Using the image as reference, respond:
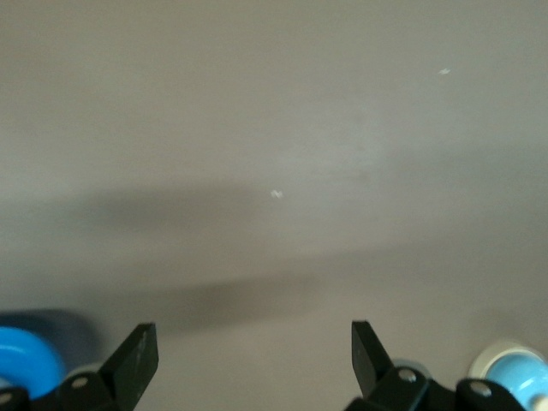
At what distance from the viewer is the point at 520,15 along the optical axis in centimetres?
26.8

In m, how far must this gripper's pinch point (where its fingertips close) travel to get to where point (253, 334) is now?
0.112

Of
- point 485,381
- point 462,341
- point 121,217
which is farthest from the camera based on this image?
point 462,341

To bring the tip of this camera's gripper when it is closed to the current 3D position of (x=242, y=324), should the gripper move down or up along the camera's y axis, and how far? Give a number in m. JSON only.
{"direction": "down", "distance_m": 0.035}

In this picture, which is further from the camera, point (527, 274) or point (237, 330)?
point (527, 274)

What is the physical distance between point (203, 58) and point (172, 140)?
66mm

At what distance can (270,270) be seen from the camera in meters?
0.265

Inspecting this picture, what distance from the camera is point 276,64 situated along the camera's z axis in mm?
254

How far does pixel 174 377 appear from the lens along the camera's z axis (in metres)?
0.263

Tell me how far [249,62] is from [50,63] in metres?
0.145

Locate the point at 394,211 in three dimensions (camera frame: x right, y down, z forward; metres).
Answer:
(0.097, 0.004, 0.271)

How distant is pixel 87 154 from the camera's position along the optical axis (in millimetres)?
246

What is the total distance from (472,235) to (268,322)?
18.6 cm

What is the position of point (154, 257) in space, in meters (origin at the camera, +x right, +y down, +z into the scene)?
(-0.094, 0.039, 0.255)

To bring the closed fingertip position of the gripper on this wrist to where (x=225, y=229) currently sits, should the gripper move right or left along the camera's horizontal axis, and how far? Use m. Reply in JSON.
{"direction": "left", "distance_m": 0.028}

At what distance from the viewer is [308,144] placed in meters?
0.260

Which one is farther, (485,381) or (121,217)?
(121,217)

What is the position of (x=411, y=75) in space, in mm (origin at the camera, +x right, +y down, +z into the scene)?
(109, -105, 264)

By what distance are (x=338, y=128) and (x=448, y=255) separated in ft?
0.466

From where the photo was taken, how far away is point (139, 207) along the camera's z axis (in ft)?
0.826

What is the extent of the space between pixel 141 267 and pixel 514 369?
316 millimetres

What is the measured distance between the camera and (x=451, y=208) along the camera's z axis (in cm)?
27.6

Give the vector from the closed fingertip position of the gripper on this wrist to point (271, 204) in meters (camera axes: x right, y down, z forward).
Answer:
(0.007, -0.062, 0.097)

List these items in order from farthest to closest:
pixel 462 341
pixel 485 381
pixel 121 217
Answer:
pixel 462 341
pixel 121 217
pixel 485 381

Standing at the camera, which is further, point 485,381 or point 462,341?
point 462,341

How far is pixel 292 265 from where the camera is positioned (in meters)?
0.266

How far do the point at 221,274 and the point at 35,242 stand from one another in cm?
14.1
